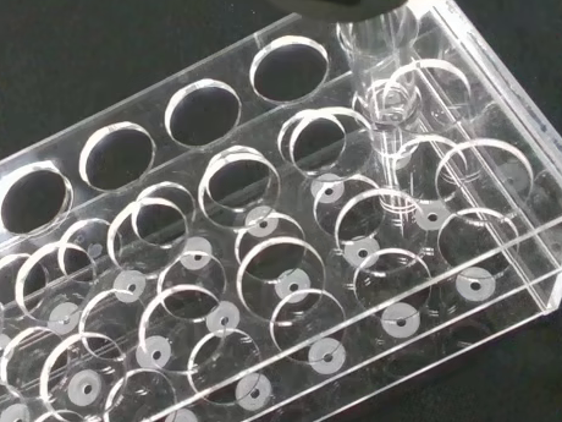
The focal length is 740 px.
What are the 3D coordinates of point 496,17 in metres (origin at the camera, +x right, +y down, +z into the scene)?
(0.075, -0.067, 0.266)

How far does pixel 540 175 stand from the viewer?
166 millimetres

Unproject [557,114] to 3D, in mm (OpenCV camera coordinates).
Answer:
(89, -31, 246)

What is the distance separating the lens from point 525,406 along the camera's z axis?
8.29 inches

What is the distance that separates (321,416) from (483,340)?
0.052 meters

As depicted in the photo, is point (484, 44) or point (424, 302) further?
point (424, 302)

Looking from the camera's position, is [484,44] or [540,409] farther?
[540,409]

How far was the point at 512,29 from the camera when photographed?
0.262 metres

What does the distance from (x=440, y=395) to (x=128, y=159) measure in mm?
130

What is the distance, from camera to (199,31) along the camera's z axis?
290mm

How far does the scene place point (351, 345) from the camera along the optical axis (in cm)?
22.3

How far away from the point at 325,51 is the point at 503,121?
48mm

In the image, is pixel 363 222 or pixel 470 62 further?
pixel 363 222

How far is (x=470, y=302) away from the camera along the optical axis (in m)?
0.221

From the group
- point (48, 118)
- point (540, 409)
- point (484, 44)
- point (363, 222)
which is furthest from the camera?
point (48, 118)

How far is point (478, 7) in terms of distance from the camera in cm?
26.9

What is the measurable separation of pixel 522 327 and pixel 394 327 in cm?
3.6

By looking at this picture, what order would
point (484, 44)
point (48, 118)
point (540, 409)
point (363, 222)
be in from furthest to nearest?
1. point (48, 118)
2. point (363, 222)
3. point (540, 409)
4. point (484, 44)

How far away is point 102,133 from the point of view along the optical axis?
0.188 m

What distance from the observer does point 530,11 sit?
0.264m

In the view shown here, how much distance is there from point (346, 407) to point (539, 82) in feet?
0.407

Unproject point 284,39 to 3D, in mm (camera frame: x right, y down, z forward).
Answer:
(1, -43, 188)

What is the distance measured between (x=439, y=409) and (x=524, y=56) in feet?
0.400
